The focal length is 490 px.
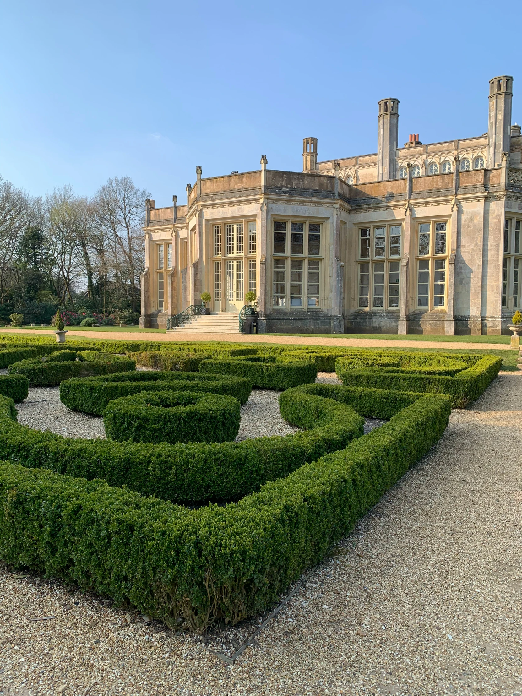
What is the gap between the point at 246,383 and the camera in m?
8.43

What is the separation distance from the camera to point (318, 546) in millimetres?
3443

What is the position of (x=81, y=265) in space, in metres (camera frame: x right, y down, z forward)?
(-15.72, -7.23, 42.66)

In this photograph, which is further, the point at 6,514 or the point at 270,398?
the point at 270,398

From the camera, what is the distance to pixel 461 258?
22.8 meters

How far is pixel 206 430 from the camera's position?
5.78 m

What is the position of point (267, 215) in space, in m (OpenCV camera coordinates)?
(0.30, -6.21, 22.88)

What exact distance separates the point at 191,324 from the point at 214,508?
69.0ft

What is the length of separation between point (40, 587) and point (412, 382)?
22.8ft

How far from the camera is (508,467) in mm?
5633

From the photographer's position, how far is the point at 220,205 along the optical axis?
23750 mm

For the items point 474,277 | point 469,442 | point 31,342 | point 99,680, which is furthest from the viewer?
point 474,277

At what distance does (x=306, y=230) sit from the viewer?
23.6 m

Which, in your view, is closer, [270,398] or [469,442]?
[469,442]

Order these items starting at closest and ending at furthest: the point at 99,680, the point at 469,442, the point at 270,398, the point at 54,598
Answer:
the point at 99,680 < the point at 54,598 < the point at 469,442 < the point at 270,398

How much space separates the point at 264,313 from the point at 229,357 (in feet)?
35.8

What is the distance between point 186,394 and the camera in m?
6.64

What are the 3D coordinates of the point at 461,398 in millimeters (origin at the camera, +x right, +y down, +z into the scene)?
(3546, 898, 8609)

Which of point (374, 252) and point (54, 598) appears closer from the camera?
point (54, 598)

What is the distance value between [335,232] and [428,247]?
4.68 meters

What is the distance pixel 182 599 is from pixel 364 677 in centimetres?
101

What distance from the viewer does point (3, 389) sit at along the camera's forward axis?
27.1ft

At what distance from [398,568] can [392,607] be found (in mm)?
490
